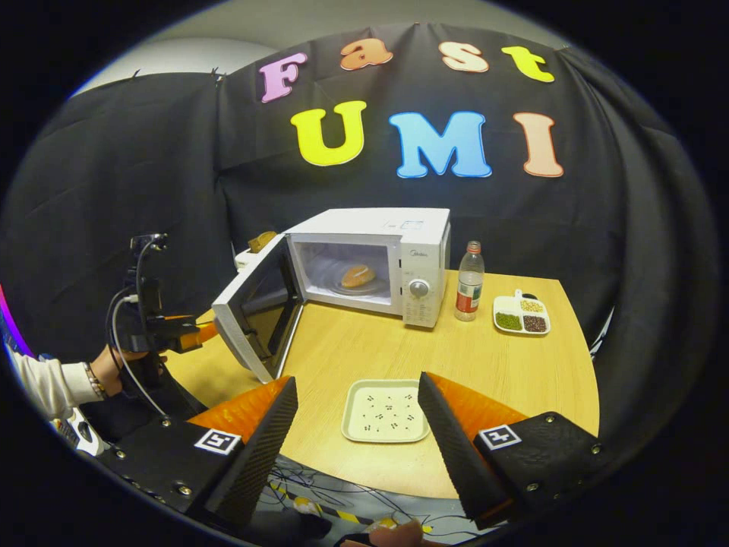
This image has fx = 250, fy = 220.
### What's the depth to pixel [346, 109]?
Estimated at 69.2 cm.

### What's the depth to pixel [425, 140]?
Estimated at 67.0 cm.

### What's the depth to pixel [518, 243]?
Estimated at 69.1 cm.

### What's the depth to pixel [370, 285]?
Estimated at 68.7 cm.

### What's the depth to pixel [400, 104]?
Estimated at 63.4 cm.

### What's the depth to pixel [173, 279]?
Estimated at 97.4 cm.

